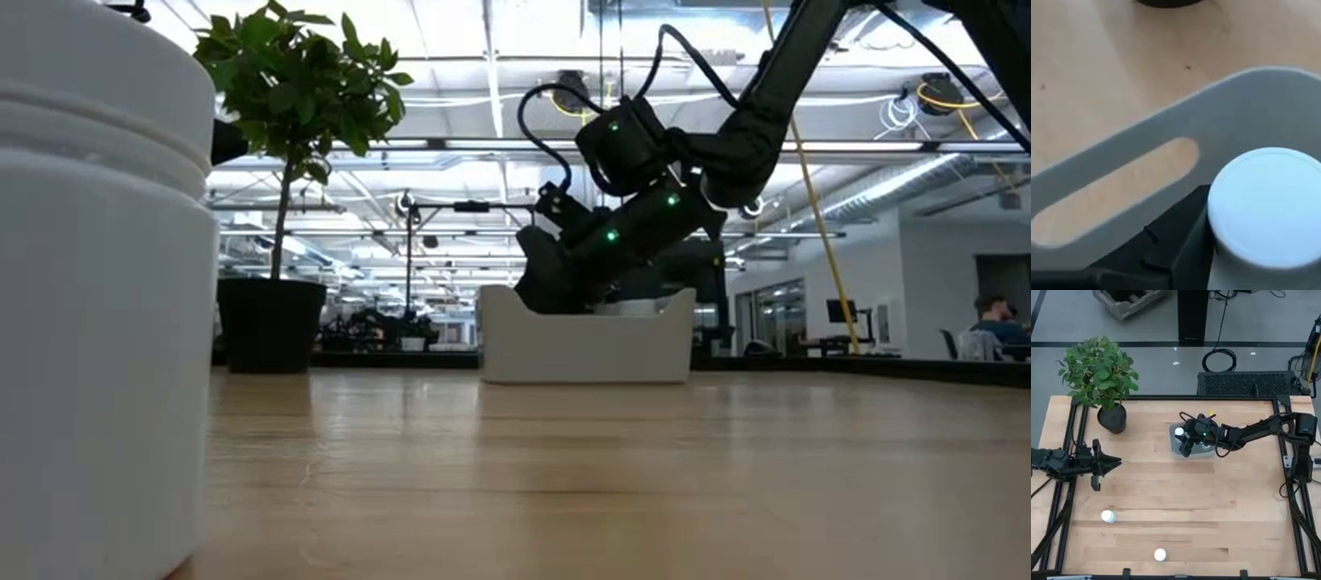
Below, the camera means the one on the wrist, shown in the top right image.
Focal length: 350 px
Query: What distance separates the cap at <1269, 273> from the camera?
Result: Roughly 7.9 cm
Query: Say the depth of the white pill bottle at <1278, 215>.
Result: Roughly 8.4 cm
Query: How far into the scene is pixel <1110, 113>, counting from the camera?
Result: Roughly 23.1 cm
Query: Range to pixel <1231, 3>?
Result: Roughly 29.5 cm
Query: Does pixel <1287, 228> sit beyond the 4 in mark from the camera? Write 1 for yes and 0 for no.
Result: 0
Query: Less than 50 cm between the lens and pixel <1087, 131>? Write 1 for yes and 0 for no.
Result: 1
